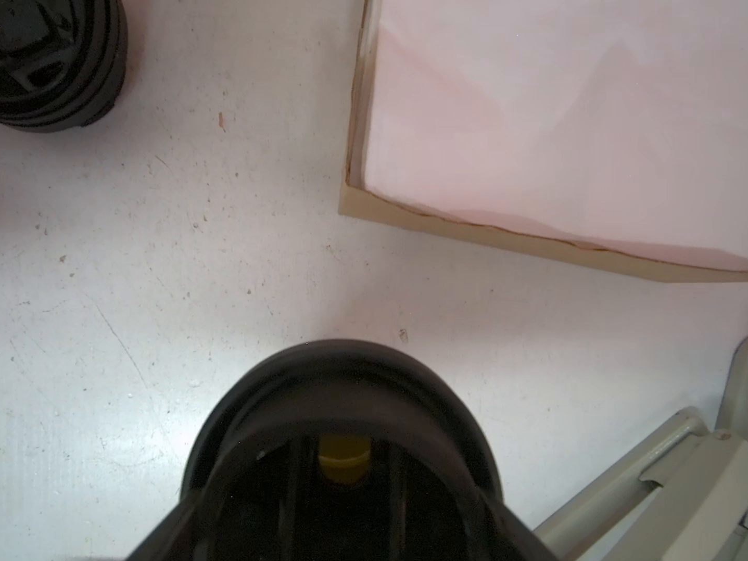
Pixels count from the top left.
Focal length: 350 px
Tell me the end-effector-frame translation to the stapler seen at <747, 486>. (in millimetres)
215 millimetres to the right, 72 millimetres down, 66 millimetres forward

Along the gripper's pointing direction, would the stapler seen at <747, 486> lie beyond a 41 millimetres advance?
yes

